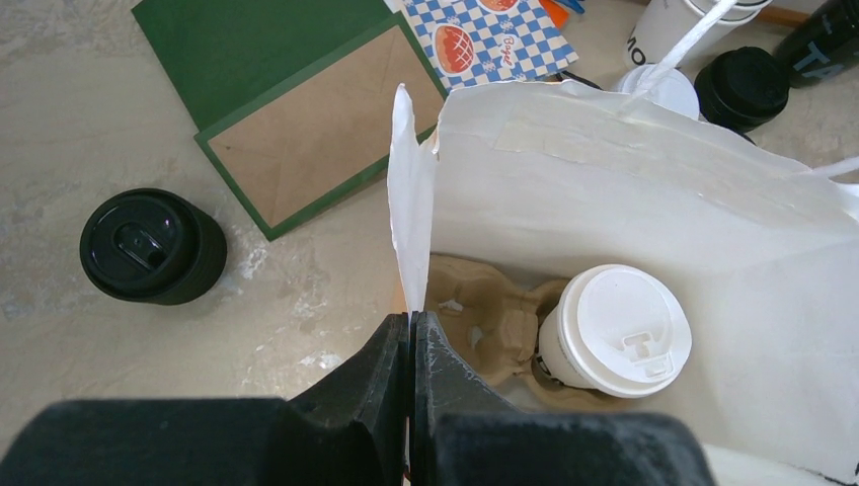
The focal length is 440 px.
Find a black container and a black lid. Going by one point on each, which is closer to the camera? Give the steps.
Black container: at (153, 242), depth ~ 32.1 cm
Black lid: at (740, 85), depth ~ 44.9 cm
Depths: 32.1 < 44.9
Closer to the camera: black container
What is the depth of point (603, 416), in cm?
3.3
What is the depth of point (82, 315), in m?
0.363
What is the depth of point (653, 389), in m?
0.264
